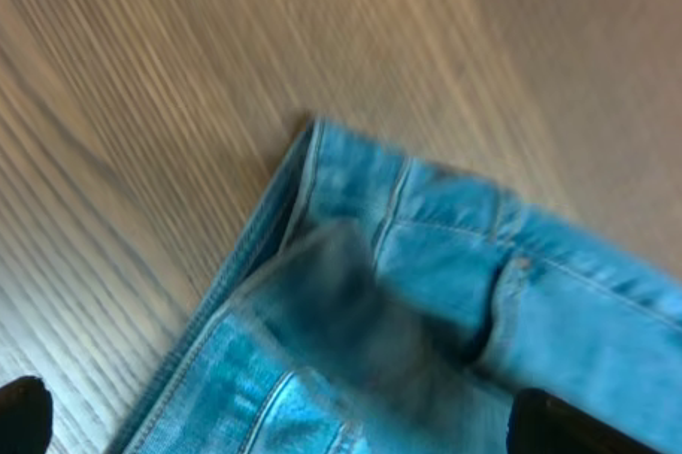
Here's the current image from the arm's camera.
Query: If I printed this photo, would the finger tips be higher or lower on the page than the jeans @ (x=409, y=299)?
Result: Lower.
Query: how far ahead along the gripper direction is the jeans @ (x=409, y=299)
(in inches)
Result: Around 4 inches.
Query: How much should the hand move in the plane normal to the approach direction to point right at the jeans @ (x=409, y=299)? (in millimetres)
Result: 55 millimetres to the right; 46 millimetres down.
